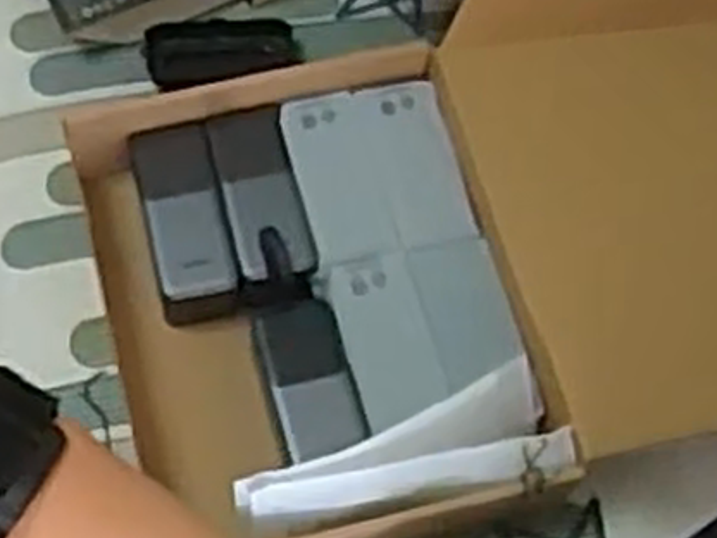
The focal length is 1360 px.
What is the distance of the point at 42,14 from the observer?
3.405ft

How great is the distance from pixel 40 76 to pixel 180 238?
212mm

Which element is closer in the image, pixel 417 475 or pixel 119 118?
pixel 417 475

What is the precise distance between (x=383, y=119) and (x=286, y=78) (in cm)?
7.6

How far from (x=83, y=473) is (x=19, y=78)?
2.447ft

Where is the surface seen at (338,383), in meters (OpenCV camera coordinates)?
(-0.013, 0.074, 0.879)

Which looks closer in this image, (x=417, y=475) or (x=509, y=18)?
(x=417, y=475)

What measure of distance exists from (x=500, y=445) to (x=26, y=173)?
415 mm

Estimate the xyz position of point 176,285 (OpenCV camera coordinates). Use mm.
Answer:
(-122, 11, 906)

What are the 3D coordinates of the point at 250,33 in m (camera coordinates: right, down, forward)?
(-0.083, -0.180, 1.034)

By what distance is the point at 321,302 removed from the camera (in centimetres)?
88.9

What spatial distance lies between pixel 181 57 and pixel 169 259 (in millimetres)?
196

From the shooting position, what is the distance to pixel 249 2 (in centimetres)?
104.9

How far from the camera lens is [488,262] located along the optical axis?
92.8 centimetres

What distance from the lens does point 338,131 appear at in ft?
3.152

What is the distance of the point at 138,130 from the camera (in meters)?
0.947

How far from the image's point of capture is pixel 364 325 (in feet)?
2.958

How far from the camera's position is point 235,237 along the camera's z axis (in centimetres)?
92.8

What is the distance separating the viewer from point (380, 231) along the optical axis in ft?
3.064

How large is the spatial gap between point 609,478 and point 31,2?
56.3 cm
